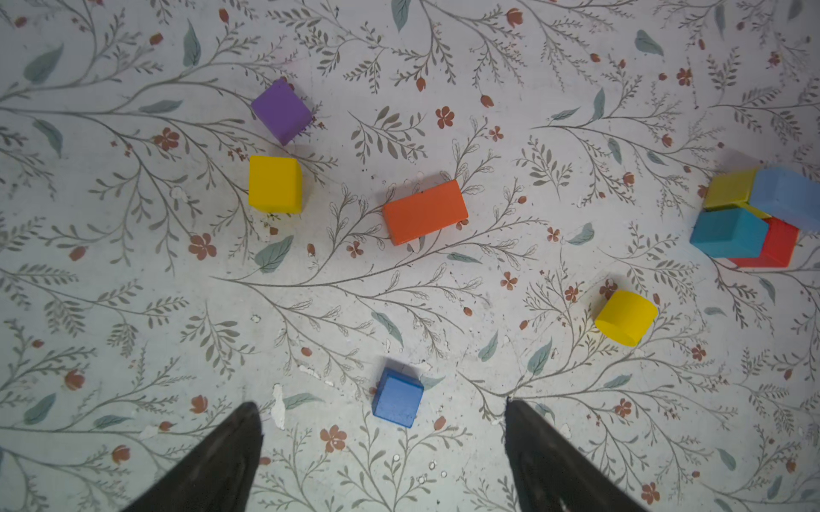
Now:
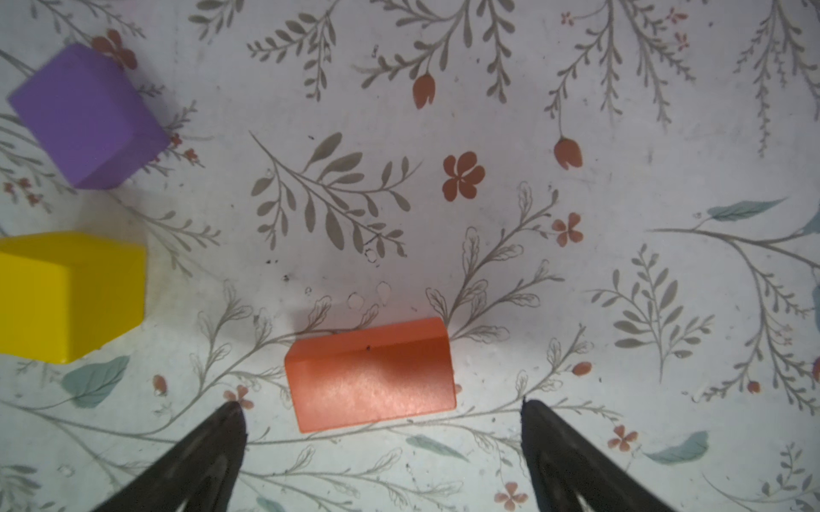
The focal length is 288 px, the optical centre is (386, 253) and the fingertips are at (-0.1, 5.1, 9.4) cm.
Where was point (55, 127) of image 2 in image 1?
[272, 113]
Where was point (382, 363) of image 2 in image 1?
[429, 205]
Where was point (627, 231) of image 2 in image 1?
[521, 130]
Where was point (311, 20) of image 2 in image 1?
[369, 62]
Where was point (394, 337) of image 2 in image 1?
[432, 190]
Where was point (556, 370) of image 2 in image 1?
[511, 203]
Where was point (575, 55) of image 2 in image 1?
[478, 63]
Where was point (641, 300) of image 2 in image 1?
[537, 161]
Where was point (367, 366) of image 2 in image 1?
[423, 207]
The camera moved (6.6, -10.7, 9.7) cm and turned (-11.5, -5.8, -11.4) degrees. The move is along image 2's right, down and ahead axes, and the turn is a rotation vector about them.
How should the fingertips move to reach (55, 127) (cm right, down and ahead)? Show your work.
Same point in image 1: (272, 113)
Lens distortion: small
Corrected for the turn = (272, 113) rotated by (11.5, 5.8, 11.4) degrees = (330, 19)
Disparity in x = 330 − 55 = 275 px
Pixels from centre = 330 − 386 = -56 px
Depth = (focal length × move right − pixels from centre × move ahead) / disparity = (288 × 6.6 − (-56) × 9.7) / 275 = (1900.8 − (-543.2)) / 275 = 2444 / 275 = 8.9 cm
Right of the camera ≈ -10.3 cm
Down from the camera ≈ -3.7 cm
From the fingertips = (right, down, depth) − fingertips = (-10.3, -3.7, 8.9) − (-0.1, 5.1, 9.4) = (-10.2, -8.8, -0.5) cm
Would the fingertips close on that exact spot? no
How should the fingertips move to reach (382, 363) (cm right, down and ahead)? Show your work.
Same point in image 1: (429, 205)
Lens distortion: small
Corrected for the turn = (429, 205) rotated by (11.5, 5.8, 11.4) degrees = (478, 155)
Disparity in y = 155 − 363 = -208 px
Pixels from centre = 155 − 253 = -98 px
Depth = (focal length × move down − pixels from centre × move ahead) / disparity = (288 × (-10.7) − (-98) × 9.7) / (-208) = (-3081.6 − (-950.6)) / (-208) = -2131 / (-208) = 10.2 cm
Right of the camera ≈ -0.2 cm
Down from the camera ≈ 3.7 cm
From the fingertips = (right, down, depth) − fingertips = (-0.2, 3.7, 10.2) − (-0.1, 5.1, 9.4) = (-0.1, -1.4, 0.8) cm
Would the fingertips close on that exact spot? maybe
